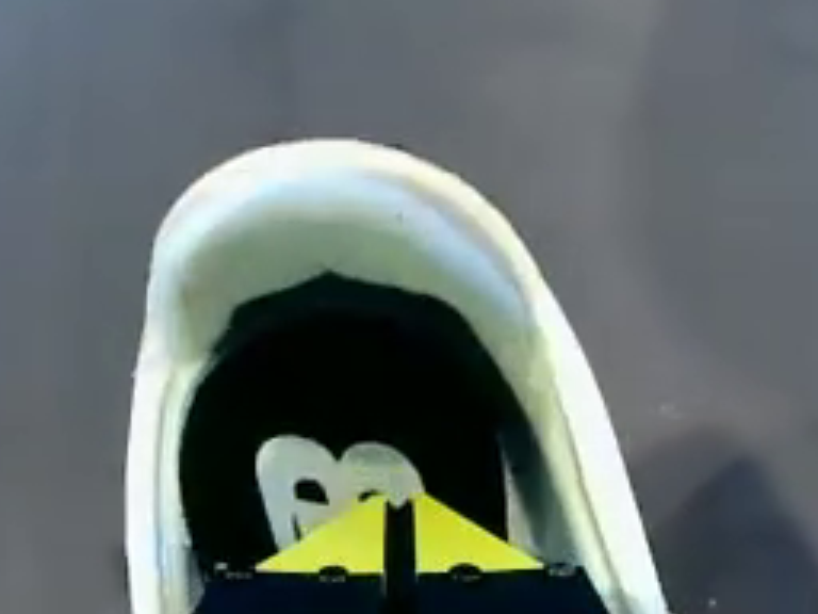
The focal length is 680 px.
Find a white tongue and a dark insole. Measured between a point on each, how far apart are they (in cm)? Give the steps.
White tongue: pixel (314, 481), depth ≈ 10.8 cm
Dark insole: pixel (340, 366), depth ≈ 10.5 cm
Offset across the image ≈ 2.1 cm
Depth offset = 10.8 - 10.5 = 0.3 cm
Distance = sqrt(offset across the image^2 + depth offset^2) = sqrt(2.1^2 + 0.3^2) = 2.1 cm
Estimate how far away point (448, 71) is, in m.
0.22
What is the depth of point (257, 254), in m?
0.09
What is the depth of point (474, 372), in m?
0.11
